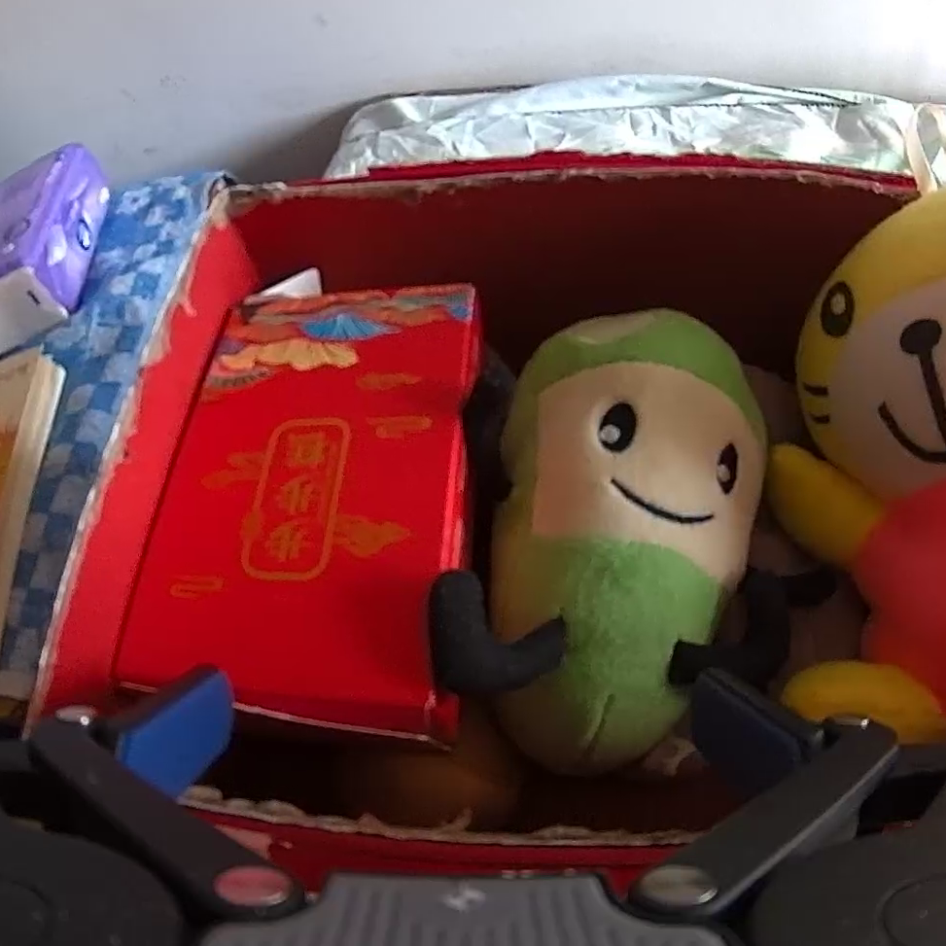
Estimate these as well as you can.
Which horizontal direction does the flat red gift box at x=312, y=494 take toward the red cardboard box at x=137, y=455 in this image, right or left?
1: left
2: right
1: left
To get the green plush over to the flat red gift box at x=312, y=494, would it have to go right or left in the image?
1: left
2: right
1: left
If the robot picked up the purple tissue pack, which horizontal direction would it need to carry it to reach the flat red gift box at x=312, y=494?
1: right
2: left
1: right
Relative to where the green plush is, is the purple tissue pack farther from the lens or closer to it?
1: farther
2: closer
1: farther
